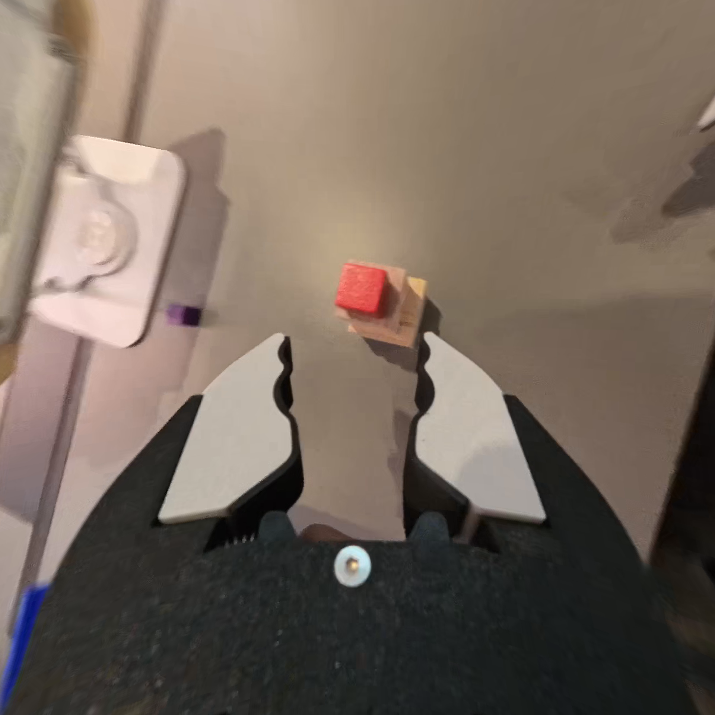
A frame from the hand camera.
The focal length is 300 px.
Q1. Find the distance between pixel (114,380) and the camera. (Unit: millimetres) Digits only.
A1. 349

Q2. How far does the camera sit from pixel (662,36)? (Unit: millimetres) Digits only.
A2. 235

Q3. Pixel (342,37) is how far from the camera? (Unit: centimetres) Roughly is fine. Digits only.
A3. 29

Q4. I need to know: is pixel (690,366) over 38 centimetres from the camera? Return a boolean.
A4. false

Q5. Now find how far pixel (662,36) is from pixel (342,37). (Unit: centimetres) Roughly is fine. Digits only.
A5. 27

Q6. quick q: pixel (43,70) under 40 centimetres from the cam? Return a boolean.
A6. true

